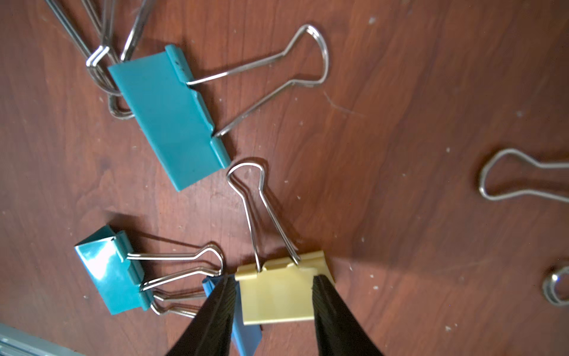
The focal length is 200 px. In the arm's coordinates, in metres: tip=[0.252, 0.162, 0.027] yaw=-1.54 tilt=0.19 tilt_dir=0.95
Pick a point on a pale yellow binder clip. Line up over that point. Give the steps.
Pale yellow binder clip: at (275, 287)
Going straight down, the gripper lands at: (280, 269)
Offset right in the picture: about -0.002 m
Offset up in the picture: about -0.008 m
Picture right, in the arm's axes = (cos(yaw), sin(yaw)) = (cos(-1.54), sin(-1.54)) = (0.031, -1.000)
Picture up, in the arm's axes = (-sin(yaw), cos(yaw)) = (1.000, 0.031)
Move = offset right * picture right + offset up * picture up = -0.002 * (0.031, -1.000) + (-0.008) * (1.000, 0.031) = (-0.008, 0.002) m
Target = tip + move = (0.252, 0.162) + (-0.008, 0.002) = (0.244, 0.164) m
Length of the move = sqrt((-0.008)^2 + 0.002^2) = 0.008 m
Lined up before moving (within 0.02 m)? 0.008 < 0.02, so yes
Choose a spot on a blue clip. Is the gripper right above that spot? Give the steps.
Blue clip: at (246, 335)
Going straight down, the gripper lands at: (280, 269)
Offset right in the picture: about -0.019 m
Offset up in the picture: about -0.044 m
Picture right, in the arm's axes = (cos(yaw), sin(yaw)) = (cos(-1.54), sin(-1.54)) = (0.031, -1.000)
Picture up, in the arm's axes = (-sin(yaw), cos(yaw)) = (1.000, 0.031)
Move = offset right * picture right + offset up * picture up = -0.019 * (0.031, -1.000) + (-0.044) * (1.000, 0.031) = (-0.045, 0.018) m
Target = tip + move = (0.252, 0.162) + (-0.045, 0.018) = (0.207, 0.180) m
Length of the move = sqrt((-0.045)^2 + 0.018^2) = 0.048 m
Lined up (within 0.02 m)? 0.048 >= 0.02, so no
